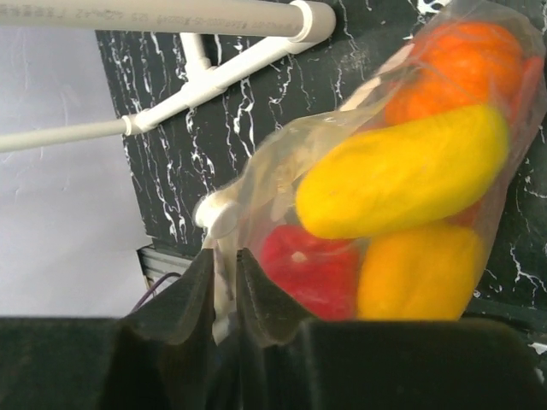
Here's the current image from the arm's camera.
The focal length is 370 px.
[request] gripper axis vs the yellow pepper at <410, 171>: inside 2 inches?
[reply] no
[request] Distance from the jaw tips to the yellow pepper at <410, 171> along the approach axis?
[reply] The yellow pepper at <410, 171> is 50 millimetres ahead.
